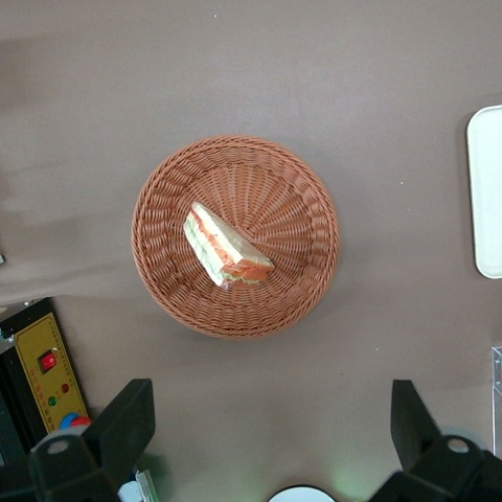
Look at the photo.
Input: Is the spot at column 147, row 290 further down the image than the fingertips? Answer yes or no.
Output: No.
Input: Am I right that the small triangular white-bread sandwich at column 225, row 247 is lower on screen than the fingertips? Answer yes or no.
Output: No.
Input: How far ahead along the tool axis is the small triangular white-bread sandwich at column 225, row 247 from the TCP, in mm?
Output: 362 millimeters from the fingertips.
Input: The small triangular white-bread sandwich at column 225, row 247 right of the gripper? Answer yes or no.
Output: No
